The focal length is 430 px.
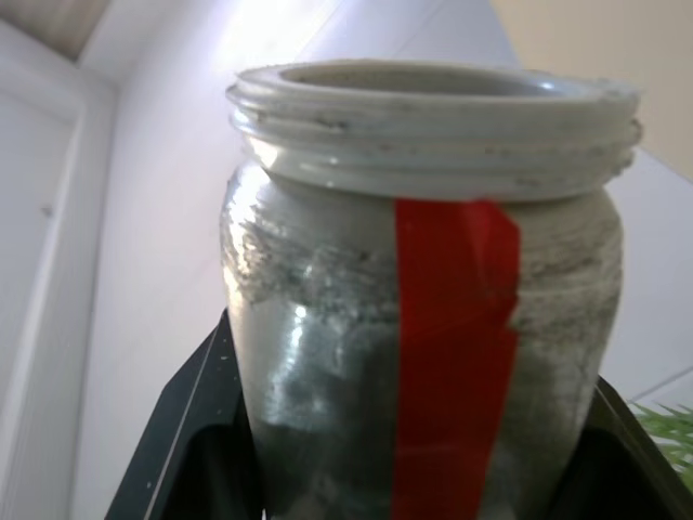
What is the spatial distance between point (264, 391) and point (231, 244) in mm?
21

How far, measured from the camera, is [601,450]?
0.197 ft

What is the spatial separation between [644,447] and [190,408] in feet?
0.21

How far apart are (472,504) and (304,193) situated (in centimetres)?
4.9

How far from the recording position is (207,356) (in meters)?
0.07

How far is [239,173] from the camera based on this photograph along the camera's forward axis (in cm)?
6.4

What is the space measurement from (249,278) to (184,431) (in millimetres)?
22

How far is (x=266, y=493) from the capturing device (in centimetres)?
6.3

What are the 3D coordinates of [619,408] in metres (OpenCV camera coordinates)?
(0.042, 0.023, 0.064)

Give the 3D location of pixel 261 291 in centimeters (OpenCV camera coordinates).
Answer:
(-1.1, 0.4, 5.7)

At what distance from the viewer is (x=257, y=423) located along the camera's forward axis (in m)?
0.06

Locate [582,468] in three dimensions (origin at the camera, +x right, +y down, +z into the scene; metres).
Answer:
(0.034, 0.030, 0.061)

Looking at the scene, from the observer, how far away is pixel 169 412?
0.197 ft

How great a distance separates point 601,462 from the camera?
0.198 ft

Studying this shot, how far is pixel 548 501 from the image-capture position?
0.207ft

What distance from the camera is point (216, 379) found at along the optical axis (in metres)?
0.06

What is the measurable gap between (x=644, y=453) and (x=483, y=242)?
3.8 centimetres
